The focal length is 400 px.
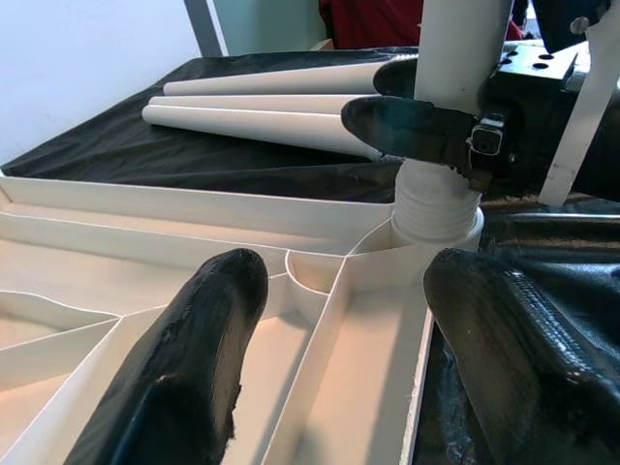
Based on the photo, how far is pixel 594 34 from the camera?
0.127m

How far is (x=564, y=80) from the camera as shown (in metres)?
0.145

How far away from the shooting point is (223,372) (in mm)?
70

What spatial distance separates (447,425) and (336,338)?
0.214 feet

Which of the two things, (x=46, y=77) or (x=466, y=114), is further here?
(x=46, y=77)

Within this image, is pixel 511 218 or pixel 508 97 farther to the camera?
pixel 511 218

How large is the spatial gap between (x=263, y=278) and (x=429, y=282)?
4.1cm

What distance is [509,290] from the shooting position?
7.0 cm

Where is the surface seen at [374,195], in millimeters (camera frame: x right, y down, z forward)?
(46, -26, 305)

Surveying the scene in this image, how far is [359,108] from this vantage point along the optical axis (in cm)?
18.7

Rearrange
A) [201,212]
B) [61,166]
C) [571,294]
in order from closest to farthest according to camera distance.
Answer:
[571,294], [201,212], [61,166]

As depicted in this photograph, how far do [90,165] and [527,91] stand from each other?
1.430 ft

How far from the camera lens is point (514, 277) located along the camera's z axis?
2.85 inches

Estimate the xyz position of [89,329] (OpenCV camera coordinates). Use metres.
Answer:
(-0.120, 0.054, 0.214)

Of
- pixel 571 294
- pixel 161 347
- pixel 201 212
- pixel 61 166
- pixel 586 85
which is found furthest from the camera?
pixel 61 166

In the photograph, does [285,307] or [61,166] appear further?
[61,166]

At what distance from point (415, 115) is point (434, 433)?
13.4cm

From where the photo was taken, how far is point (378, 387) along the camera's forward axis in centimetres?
18.2

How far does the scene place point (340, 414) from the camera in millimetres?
176

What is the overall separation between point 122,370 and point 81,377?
0.161 m

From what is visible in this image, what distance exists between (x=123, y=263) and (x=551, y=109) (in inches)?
10.78

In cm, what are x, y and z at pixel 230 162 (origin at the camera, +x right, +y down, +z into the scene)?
(-7.9, -6.3, 37.8)

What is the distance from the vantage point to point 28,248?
325 millimetres
